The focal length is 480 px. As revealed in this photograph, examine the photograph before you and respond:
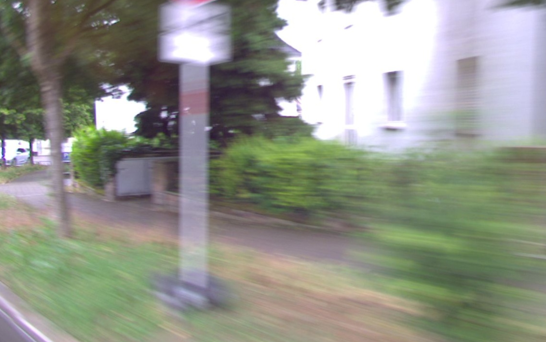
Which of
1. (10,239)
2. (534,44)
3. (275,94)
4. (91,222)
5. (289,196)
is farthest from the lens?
(275,94)

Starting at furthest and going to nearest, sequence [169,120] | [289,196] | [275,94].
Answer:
[169,120], [275,94], [289,196]

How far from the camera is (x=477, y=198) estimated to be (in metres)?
6.21

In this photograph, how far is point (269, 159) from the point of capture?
9431mm

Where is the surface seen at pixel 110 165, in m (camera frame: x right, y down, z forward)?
(-4.57, -0.16, 14.48)

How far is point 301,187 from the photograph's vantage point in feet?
28.0

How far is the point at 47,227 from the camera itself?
9123 mm

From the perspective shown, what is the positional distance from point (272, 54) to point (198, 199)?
3.95m

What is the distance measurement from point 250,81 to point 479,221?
6210 millimetres

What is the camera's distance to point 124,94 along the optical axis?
44.8 ft

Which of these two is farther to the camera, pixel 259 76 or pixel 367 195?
pixel 259 76

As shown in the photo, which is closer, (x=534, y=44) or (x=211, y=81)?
(x=534, y=44)

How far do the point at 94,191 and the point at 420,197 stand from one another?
39.3 feet

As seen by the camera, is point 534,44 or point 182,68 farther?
point 182,68

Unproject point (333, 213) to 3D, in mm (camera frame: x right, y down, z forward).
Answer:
(1031, 692, 8106)

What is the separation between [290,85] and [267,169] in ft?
9.42

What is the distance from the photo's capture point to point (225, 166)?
33.9 feet

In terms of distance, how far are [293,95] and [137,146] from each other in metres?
5.84

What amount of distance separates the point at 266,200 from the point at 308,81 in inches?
153

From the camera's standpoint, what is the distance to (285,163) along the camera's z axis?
350 inches

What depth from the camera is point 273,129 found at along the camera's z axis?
11.1m

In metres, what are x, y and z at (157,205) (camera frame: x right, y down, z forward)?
(-2.74, 0.78, 12.16)

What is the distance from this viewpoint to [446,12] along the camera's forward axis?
8.61 ft
